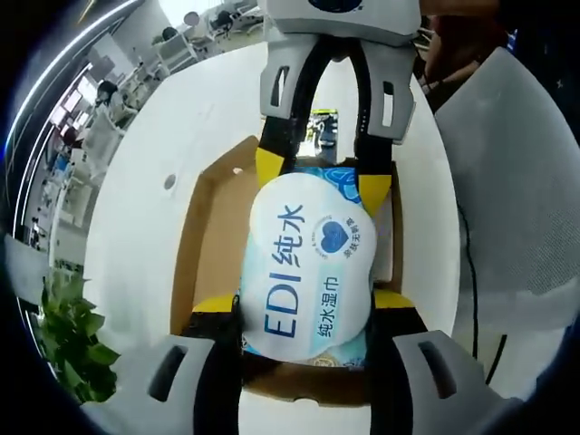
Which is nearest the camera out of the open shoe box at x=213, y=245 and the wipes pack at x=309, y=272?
wipes pack
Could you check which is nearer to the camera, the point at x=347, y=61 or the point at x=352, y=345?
point at x=352, y=345
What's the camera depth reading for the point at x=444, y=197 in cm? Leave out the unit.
26.0
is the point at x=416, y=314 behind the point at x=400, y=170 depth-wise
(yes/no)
No.
